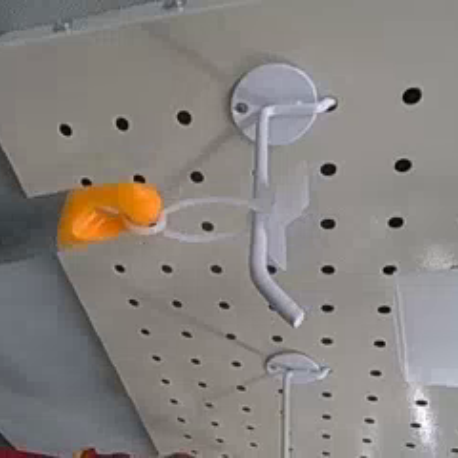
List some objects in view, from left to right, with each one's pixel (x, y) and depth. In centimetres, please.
1. white metal hook: [275, 296]; 9.0 cm
2. white metal hook: [294, 367]; 26.1 cm

